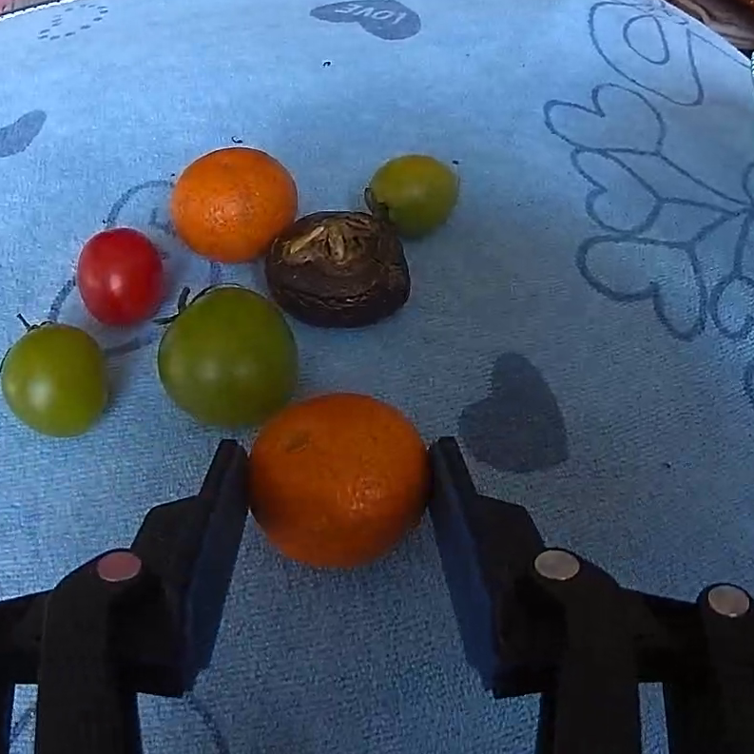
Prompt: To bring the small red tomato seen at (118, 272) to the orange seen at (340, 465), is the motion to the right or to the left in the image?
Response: right

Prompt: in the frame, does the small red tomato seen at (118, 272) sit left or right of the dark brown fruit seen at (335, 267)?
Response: left

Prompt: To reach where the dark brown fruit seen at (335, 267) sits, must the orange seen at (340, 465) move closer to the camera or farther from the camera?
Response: farther

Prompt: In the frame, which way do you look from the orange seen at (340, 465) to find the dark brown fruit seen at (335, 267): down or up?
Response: up

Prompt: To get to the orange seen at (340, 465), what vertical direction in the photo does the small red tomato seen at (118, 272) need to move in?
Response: down

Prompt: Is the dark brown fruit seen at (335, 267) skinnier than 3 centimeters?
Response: no

